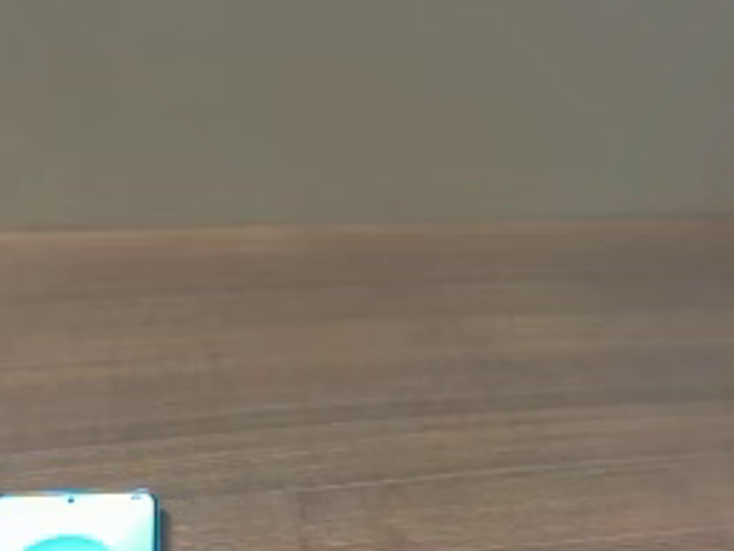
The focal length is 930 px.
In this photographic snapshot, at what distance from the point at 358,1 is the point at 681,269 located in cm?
26.6

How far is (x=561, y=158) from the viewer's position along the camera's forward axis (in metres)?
0.67

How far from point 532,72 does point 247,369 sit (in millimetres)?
298

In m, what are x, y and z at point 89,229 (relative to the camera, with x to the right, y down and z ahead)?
(-0.185, -0.031, 0.603)

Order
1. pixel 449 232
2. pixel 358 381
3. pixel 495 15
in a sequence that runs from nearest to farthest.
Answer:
pixel 358 381, pixel 495 15, pixel 449 232

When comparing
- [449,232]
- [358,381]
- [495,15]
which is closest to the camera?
[358,381]

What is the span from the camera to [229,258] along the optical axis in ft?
1.92

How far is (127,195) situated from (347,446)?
268 millimetres

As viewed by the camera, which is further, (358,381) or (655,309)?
(655,309)

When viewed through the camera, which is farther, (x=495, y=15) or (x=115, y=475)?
(x=495, y=15)

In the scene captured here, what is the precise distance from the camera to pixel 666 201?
0.71 meters

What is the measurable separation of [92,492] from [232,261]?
0.23 metres

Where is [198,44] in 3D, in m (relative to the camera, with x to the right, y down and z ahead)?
(-0.105, -0.142, 0.568)

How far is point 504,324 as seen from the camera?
538mm

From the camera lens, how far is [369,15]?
589mm

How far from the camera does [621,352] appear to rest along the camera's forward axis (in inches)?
20.44

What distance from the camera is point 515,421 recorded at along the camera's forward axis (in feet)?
1.48

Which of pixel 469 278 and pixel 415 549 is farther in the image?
pixel 469 278

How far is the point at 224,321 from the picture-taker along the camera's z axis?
1.680 ft

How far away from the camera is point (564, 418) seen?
455 millimetres

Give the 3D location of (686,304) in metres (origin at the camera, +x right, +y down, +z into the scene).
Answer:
(0.188, 0.018, 0.581)

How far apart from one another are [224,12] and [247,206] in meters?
0.13

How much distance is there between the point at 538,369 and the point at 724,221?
285mm
